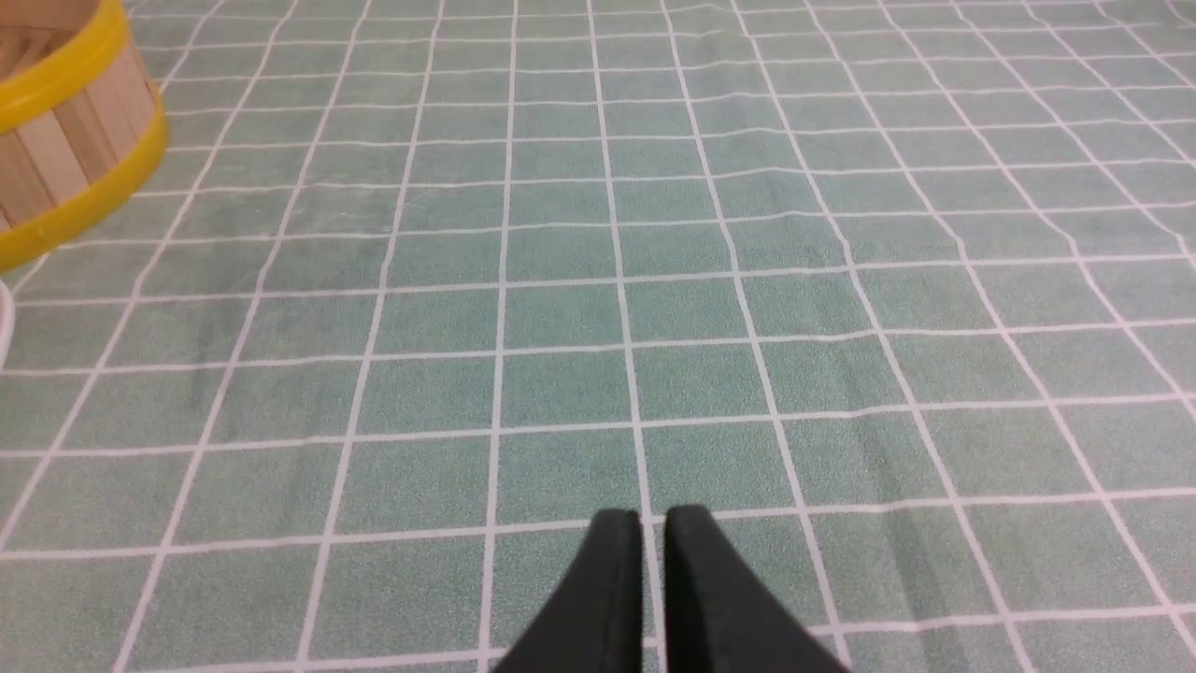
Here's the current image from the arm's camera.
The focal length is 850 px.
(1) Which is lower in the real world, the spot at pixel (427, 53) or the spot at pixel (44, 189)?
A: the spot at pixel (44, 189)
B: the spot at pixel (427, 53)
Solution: B
